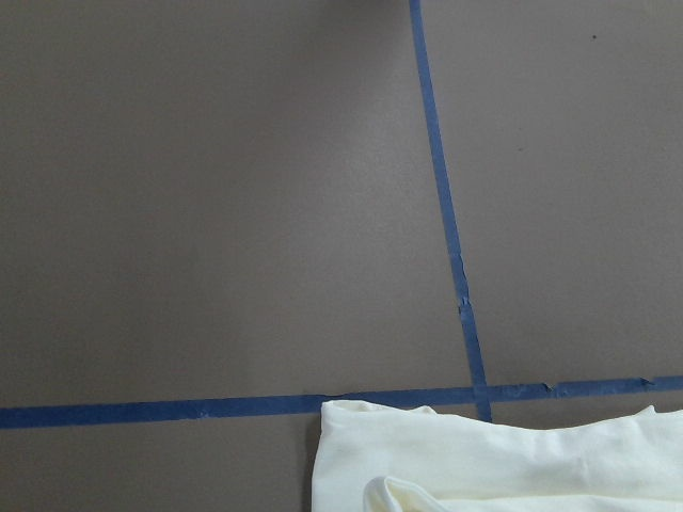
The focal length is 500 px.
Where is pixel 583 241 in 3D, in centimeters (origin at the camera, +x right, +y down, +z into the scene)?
(18.3, -1.3, 37.7)

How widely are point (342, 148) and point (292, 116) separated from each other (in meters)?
0.042

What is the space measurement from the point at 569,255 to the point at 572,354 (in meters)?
0.076

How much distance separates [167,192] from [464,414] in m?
0.228

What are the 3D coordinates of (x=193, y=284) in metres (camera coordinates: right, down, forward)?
(-0.087, 0.015, 0.290)

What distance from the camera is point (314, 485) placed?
0.868ft

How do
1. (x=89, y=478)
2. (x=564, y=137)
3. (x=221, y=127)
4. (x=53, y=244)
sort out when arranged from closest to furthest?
(x=89, y=478) < (x=53, y=244) < (x=221, y=127) < (x=564, y=137)

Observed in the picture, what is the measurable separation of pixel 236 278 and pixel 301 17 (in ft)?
0.735

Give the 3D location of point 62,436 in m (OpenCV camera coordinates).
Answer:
(-0.140, 0.089, 0.248)

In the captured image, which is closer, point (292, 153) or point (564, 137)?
point (292, 153)

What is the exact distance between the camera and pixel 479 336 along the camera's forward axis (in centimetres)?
32.4

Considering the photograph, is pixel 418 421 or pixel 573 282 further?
pixel 573 282

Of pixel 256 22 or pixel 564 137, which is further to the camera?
pixel 564 137

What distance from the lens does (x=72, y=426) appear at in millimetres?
251

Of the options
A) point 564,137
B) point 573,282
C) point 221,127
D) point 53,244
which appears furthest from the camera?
point 564,137

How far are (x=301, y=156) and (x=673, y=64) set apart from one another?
40.7 cm

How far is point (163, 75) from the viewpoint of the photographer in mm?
340

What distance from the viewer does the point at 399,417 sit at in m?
0.288

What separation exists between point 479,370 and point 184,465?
0.598 ft

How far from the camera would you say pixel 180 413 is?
0.264 metres

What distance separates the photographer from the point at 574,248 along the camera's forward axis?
0.372 metres

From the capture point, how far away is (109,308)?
27.6 cm

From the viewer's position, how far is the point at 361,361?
298 mm
